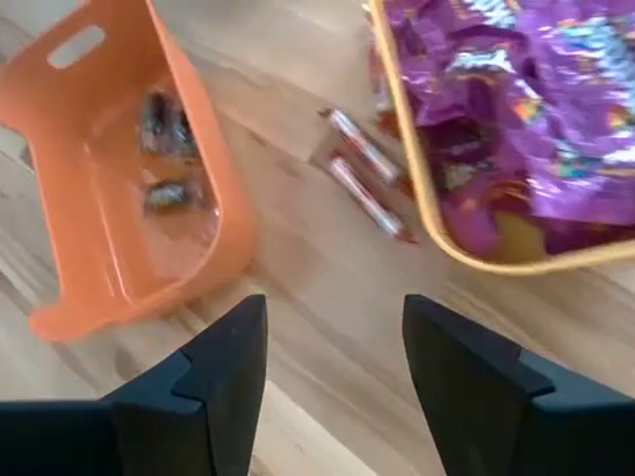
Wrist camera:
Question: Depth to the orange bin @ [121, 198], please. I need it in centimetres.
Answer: approximately 34 centimeters

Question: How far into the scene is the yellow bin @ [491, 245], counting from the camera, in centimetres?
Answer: approximately 24 centimeters

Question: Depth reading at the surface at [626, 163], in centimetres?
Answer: approximately 20 centimeters

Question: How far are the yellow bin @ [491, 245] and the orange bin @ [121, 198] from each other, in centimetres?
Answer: approximately 27 centimeters

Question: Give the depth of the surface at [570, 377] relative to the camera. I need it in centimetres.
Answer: approximately 7 centimeters

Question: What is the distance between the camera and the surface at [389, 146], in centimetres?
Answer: approximately 28 centimeters

